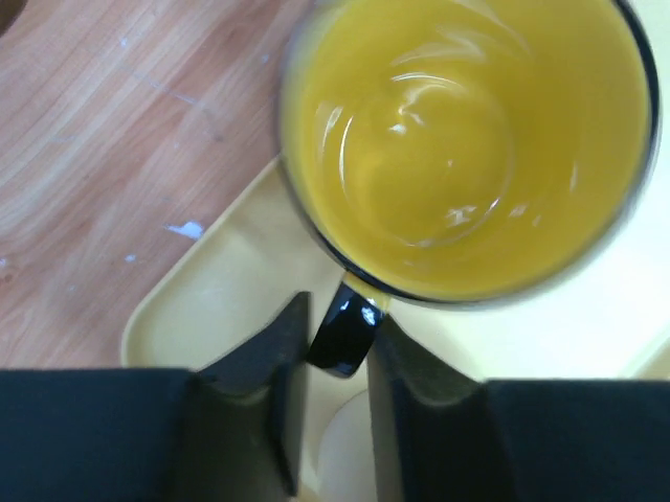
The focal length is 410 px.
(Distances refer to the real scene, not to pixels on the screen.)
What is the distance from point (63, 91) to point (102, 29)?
0.097ft

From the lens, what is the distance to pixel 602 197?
0.115 meters

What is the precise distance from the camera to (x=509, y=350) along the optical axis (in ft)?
0.688

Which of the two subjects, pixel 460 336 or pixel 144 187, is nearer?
pixel 144 187

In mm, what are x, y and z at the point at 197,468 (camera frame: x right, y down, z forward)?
(-16, 23, 44)

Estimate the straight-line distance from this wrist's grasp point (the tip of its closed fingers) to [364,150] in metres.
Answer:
0.059

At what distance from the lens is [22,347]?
17.6cm

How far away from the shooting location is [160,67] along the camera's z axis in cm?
16.8

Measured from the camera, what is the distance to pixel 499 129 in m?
0.147

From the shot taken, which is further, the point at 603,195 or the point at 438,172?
the point at 438,172

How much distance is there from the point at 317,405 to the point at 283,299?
5.6cm

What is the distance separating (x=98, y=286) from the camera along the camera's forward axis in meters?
0.177

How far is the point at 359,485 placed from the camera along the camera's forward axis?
0.681 feet

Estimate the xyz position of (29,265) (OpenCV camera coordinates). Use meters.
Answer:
(-0.132, 0.004, 0.172)

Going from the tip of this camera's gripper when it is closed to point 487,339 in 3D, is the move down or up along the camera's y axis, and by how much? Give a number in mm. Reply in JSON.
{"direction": "down", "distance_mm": 24}

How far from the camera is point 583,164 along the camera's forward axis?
12.1cm

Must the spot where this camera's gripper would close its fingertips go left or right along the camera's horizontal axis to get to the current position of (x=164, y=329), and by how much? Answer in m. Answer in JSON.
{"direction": "left", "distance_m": 0.078}

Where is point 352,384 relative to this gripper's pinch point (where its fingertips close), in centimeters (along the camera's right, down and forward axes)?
(0.6, 4.5, 4.9)

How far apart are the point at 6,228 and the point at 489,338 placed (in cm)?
22.4

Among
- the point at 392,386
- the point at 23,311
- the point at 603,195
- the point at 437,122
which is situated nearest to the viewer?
the point at 392,386

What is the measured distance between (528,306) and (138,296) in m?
0.187

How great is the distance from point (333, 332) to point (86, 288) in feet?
0.409

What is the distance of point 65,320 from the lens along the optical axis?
0.581ft

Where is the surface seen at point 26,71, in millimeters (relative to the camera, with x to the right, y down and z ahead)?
(-125, -73, 161)

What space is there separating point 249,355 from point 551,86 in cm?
11.6

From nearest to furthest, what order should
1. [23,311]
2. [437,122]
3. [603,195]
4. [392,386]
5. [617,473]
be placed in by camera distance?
[617,473]
[392,386]
[603,195]
[437,122]
[23,311]

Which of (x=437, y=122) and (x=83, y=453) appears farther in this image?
(x=437, y=122)
